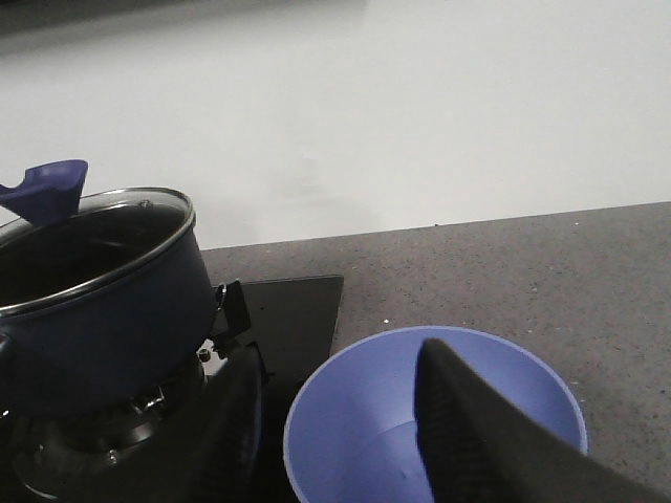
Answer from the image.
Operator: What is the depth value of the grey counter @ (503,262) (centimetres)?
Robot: 52.0 centimetres
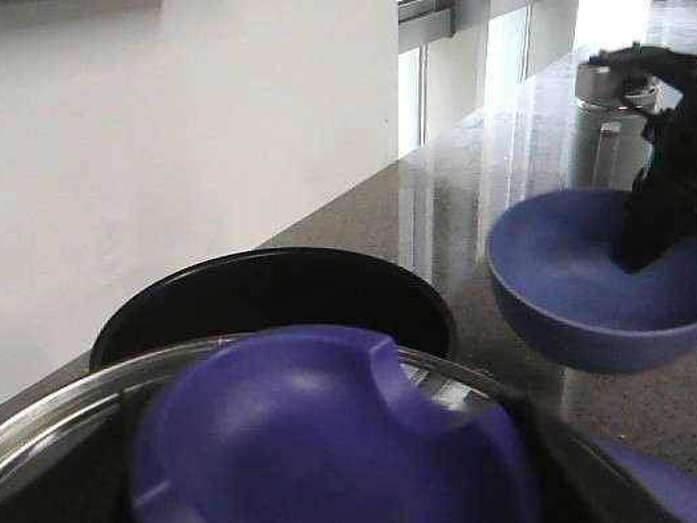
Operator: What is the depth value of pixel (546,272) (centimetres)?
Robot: 48.1 centimetres
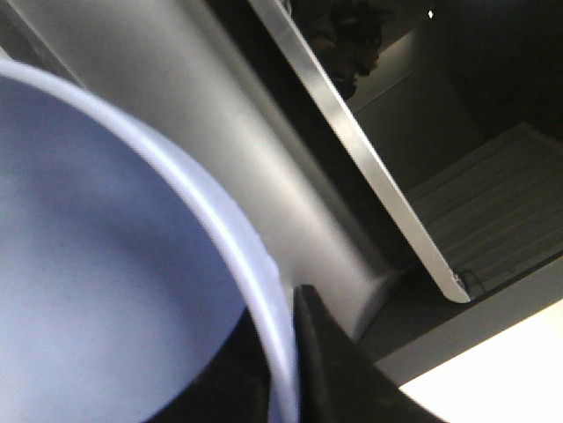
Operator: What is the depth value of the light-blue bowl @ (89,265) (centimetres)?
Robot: 16.1 centimetres
